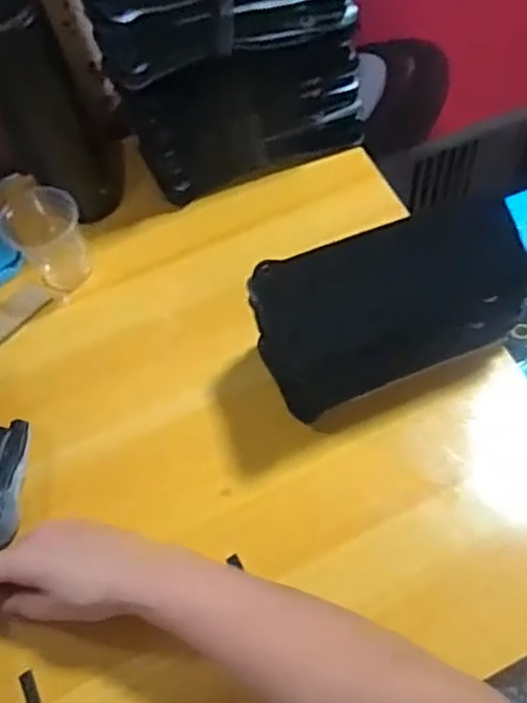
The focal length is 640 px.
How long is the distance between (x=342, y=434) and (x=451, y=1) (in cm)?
59.8

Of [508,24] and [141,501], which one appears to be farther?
[508,24]

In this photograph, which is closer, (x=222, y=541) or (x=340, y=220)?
(x=222, y=541)

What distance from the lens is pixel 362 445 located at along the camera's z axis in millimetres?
500

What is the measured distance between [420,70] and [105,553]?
2.187 feet

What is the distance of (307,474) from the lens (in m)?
0.50

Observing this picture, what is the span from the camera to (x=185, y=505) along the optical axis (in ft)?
1.60

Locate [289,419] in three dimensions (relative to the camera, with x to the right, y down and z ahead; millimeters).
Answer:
(22, 57, 521)

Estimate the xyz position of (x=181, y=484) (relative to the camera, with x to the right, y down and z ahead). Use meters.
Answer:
(-0.062, 0.106, 0.496)

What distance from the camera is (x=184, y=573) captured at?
382 mm

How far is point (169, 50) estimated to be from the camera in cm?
55.8

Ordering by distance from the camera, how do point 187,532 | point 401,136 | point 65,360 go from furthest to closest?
point 401,136 > point 65,360 > point 187,532

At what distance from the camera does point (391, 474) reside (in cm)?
48.1

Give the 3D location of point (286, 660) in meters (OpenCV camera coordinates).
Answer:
(0.013, 0.177, 0.345)

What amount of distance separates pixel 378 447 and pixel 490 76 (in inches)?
23.53

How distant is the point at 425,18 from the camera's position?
0.83 metres

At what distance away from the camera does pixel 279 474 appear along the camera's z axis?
501 millimetres

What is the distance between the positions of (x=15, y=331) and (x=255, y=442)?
246 millimetres

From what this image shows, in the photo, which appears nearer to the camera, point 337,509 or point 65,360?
point 337,509

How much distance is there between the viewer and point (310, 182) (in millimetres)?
653

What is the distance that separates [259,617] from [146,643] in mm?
128

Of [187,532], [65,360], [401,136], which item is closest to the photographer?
[187,532]

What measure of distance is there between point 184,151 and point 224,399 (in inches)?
9.65
